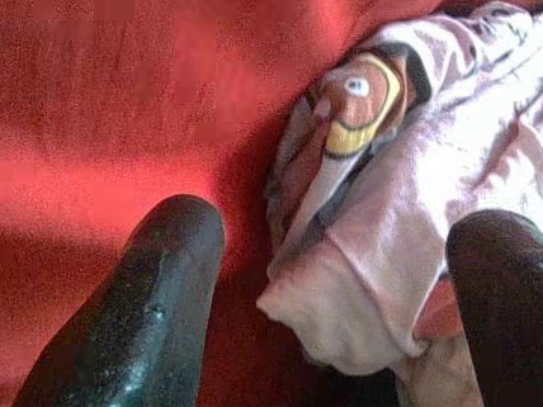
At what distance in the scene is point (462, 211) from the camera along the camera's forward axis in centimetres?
26.4

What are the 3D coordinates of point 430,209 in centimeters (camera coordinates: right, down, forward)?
(8.1, 0.3, 25.8)

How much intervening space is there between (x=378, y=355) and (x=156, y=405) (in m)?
0.26

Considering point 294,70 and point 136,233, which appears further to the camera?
point 294,70

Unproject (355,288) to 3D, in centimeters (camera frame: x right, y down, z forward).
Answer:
(4.3, 4.4, 26.3)

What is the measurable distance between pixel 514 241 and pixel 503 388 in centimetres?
2.4

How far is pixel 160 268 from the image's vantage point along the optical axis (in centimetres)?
7.4

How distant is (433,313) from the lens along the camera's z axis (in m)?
0.28

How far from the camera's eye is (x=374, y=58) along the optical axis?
0.870 ft

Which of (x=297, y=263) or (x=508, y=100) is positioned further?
(x=508, y=100)

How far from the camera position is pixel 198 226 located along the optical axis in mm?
94

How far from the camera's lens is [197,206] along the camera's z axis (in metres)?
0.10

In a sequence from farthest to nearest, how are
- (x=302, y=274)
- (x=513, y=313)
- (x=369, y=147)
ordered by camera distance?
(x=369, y=147), (x=302, y=274), (x=513, y=313)

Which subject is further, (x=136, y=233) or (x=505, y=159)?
(x=505, y=159)

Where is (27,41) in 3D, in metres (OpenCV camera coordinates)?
(-0.050, -0.034, 0.109)

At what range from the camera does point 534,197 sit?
0.28 metres

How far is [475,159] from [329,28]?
0.12 m

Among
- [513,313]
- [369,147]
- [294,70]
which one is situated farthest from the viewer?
[369,147]

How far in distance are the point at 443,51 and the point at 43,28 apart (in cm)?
24.1

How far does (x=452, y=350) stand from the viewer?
1.014 ft

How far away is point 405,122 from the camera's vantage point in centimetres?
30.2

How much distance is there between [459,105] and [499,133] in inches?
1.18
